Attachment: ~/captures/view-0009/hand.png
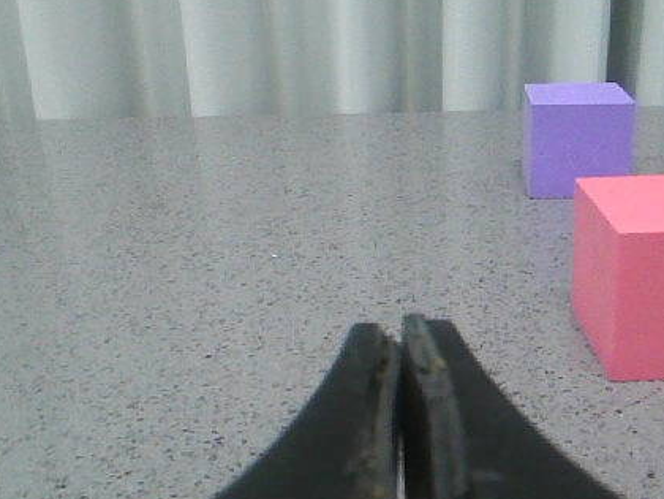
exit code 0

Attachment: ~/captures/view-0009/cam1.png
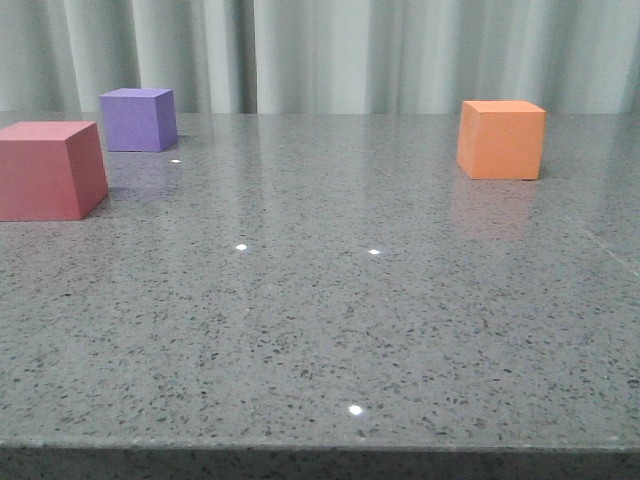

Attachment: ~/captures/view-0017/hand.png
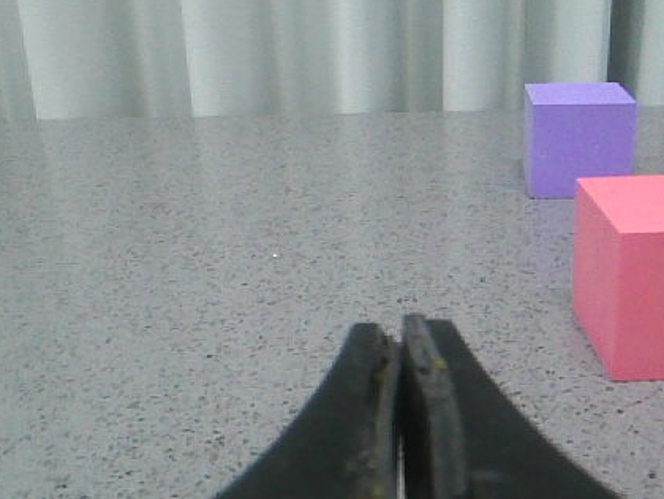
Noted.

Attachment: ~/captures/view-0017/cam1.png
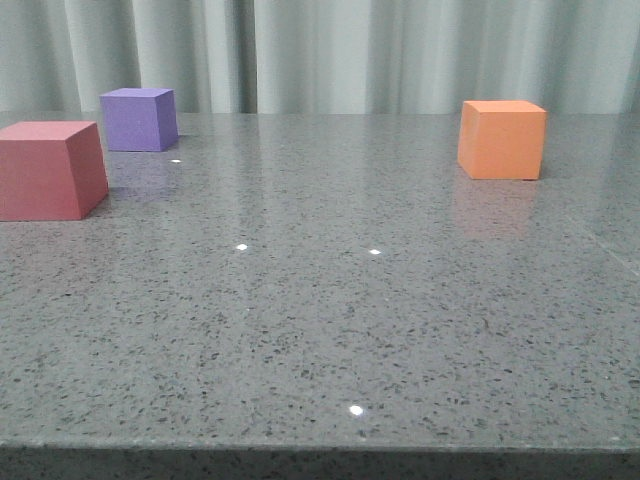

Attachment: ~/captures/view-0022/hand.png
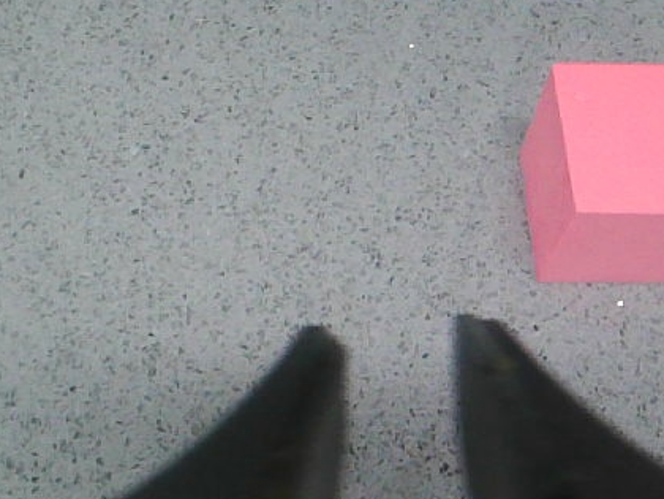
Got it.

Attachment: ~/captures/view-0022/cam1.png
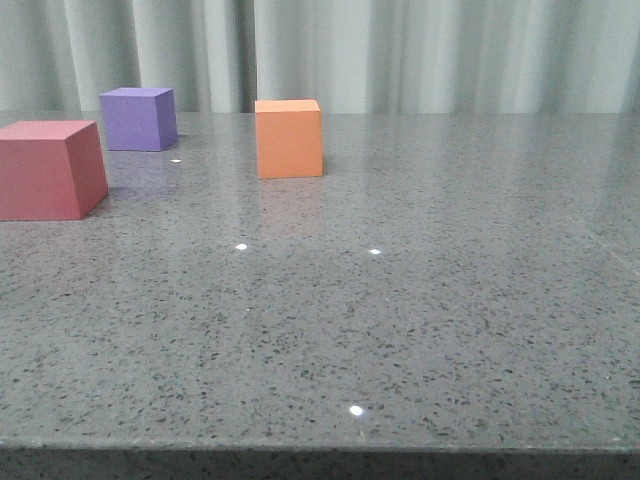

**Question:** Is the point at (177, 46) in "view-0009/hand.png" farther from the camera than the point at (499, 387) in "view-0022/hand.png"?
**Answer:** Yes.

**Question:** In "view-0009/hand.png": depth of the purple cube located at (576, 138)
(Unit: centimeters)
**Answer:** About 45.1 cm.

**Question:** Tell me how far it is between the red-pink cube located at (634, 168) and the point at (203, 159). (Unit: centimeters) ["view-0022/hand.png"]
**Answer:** About 16.9 cm.

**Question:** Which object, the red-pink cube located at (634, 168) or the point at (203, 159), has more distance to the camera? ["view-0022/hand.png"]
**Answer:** The point at (203, 159).

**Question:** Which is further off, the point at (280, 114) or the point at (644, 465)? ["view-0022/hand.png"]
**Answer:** The point at (280, 114).

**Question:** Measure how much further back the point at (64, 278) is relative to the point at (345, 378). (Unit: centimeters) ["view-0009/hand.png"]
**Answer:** About 30.4 cm.

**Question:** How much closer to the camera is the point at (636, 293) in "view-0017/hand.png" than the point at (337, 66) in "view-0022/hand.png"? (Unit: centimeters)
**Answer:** 6.8 cm.

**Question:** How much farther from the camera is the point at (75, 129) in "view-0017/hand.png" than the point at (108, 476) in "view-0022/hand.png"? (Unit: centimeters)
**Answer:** 42.4 cm.

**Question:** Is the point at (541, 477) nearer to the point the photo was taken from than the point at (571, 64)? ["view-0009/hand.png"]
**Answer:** Yes.

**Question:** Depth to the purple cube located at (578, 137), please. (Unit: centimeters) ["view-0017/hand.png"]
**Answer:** About 45.0 cm.

